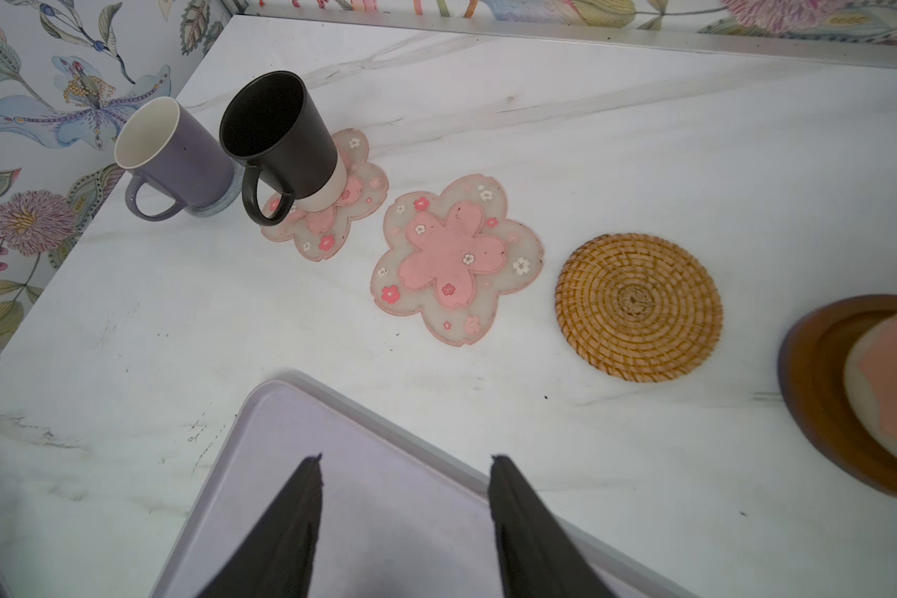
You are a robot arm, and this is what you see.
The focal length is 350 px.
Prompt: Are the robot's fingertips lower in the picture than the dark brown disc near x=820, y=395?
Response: yes

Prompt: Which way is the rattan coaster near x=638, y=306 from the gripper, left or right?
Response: right

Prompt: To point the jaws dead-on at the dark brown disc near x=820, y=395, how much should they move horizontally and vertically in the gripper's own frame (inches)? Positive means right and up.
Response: 9.7, -2.5

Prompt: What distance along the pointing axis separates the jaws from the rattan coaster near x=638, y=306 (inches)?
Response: 6.5

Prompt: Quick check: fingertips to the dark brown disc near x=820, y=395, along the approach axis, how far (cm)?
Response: 9.9

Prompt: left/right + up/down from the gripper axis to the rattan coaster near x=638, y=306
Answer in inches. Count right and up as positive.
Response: 6.7, -1.7

